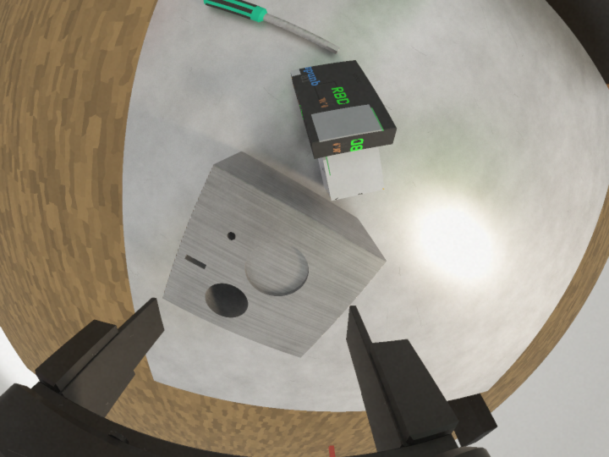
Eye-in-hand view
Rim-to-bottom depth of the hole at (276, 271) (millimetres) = 3
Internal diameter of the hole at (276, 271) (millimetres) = 40
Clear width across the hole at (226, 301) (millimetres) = 31
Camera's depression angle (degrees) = 67
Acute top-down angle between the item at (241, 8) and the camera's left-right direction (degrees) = 29
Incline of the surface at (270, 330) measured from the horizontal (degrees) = 0
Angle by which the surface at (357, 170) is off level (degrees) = 0
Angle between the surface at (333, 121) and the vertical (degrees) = 47
